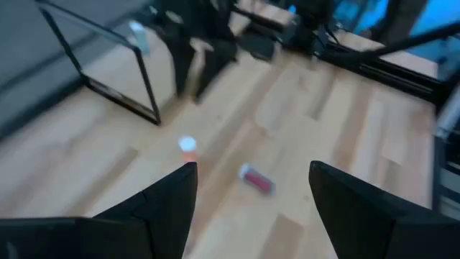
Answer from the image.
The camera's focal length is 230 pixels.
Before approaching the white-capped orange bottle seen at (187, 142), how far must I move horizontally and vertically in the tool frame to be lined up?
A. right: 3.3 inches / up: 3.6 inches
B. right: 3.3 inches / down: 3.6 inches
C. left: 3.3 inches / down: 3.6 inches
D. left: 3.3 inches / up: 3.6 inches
C.
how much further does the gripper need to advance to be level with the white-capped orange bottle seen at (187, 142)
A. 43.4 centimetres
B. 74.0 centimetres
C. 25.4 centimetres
C.
